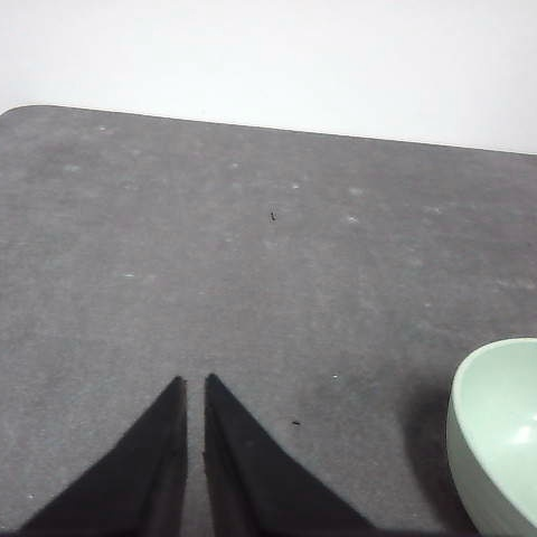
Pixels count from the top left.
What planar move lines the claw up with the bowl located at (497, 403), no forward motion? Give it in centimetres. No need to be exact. Right: 15 centimeters and down: 8 centimeters
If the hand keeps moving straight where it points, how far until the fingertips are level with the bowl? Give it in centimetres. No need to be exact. Approx. 11 centimeters
